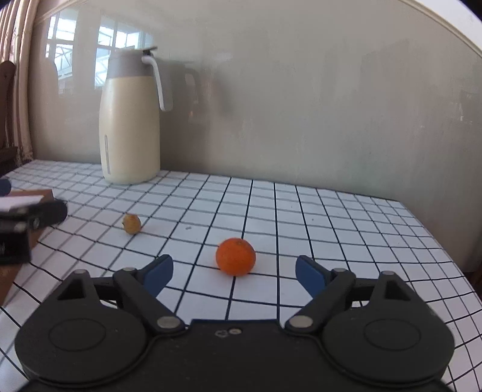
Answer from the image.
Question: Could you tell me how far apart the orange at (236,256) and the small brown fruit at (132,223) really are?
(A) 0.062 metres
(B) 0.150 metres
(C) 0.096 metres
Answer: B

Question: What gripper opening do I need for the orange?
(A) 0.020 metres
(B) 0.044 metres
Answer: B

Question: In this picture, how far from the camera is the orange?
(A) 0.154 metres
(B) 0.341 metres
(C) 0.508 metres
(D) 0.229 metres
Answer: D

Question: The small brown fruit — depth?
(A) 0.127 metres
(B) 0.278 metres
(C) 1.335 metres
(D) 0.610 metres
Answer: B

